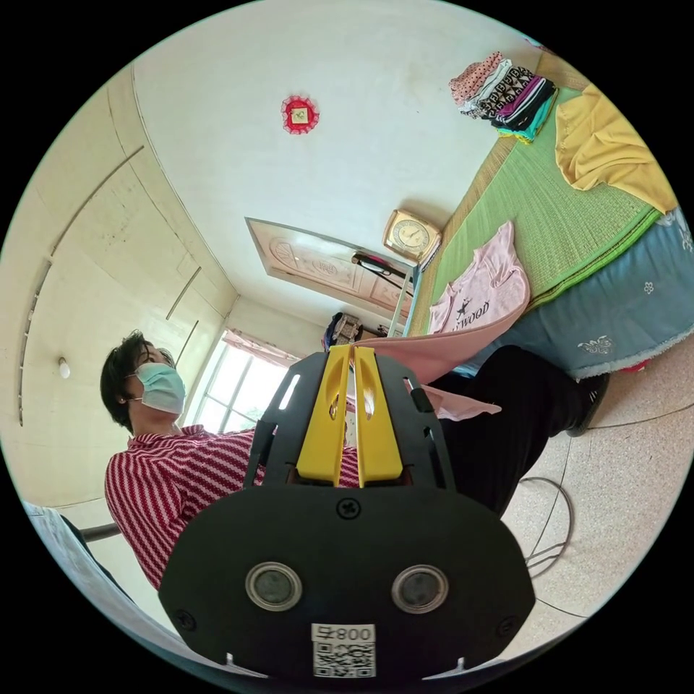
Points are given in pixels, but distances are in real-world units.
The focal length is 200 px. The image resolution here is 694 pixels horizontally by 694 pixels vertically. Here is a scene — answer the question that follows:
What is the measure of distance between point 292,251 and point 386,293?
1037 mm

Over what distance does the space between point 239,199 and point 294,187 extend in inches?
23.70

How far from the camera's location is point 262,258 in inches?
80.16

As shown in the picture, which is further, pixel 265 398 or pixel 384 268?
pixel 265 398

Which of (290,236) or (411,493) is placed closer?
(411,493)

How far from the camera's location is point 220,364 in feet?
10.277

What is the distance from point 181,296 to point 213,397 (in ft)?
5.975

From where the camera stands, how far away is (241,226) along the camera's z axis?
1612mm

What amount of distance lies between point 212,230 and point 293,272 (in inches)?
43.65

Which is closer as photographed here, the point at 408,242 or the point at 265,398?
the point at 408,242

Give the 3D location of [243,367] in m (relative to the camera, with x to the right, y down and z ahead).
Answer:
(-1.802, 0.246, 3.189)

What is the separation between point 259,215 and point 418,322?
63.04 inches

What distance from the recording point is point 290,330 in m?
3.142

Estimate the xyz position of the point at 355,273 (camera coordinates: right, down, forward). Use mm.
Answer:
(52, -762, 1868)

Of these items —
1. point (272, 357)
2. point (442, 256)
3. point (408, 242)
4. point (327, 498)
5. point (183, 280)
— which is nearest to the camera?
point (327, 498)

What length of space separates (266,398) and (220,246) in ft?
7.760

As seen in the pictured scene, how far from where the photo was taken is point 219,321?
2.911m

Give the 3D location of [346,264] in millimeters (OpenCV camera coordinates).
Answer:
(-30, -815, 1766)

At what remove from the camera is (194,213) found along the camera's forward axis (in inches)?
59.36

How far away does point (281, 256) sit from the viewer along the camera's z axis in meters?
1.994

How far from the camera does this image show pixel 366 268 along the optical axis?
1.577 meters

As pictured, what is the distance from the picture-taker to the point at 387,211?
110.1 cm

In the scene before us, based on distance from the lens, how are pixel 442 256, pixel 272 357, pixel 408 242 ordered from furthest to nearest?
pixel 272 357 → pixel 408 242 → pixel 442 256
